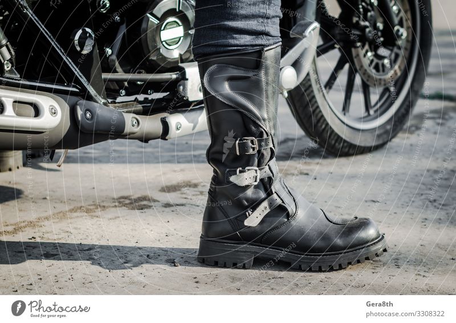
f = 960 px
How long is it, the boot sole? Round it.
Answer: 1 foot.
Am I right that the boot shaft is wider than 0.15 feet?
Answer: Yes.
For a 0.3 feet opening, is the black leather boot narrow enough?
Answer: No.
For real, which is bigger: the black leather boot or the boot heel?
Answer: The black leather boot.
